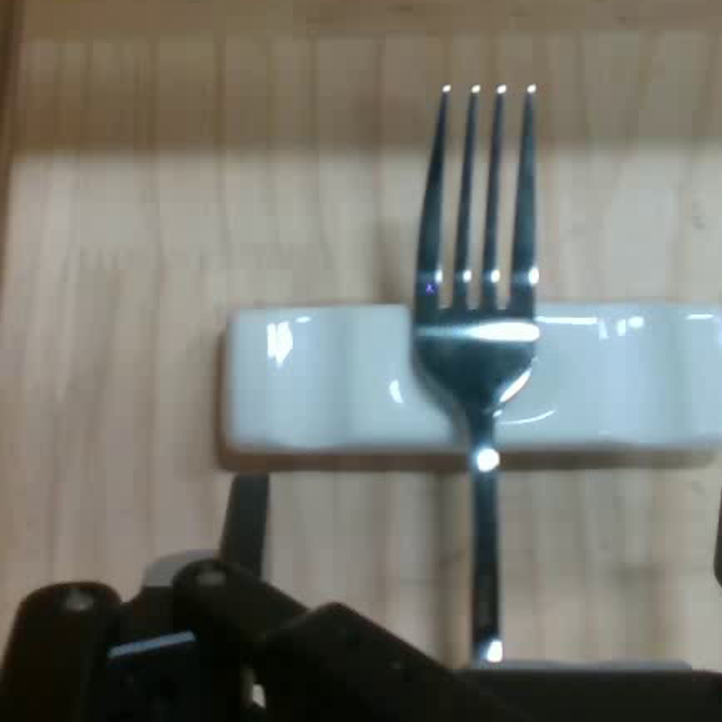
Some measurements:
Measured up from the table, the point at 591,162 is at 0.0 cm.
